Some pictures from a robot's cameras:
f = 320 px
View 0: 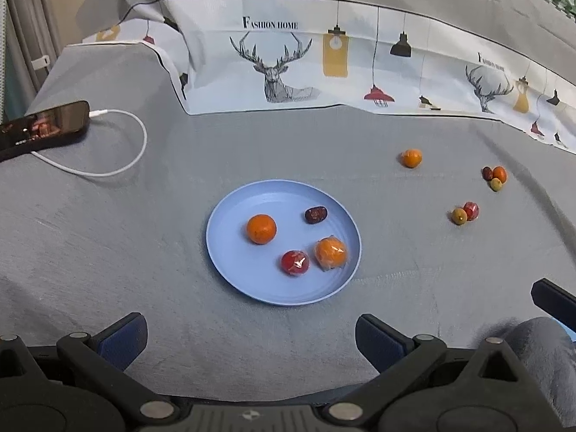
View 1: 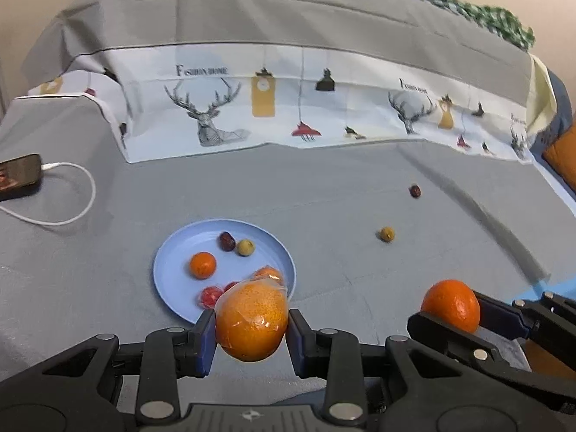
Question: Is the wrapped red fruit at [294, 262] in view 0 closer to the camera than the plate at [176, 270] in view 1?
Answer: Yes

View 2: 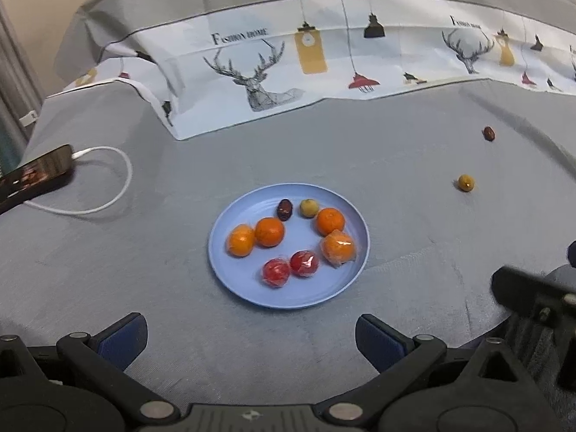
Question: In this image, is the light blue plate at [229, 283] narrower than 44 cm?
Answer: Yes

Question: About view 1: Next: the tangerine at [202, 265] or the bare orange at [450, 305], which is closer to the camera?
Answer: The bare orange

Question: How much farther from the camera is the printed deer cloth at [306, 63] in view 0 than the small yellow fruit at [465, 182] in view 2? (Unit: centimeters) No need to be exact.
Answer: 25 cm

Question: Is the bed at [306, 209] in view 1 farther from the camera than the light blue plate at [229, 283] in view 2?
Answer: Yes

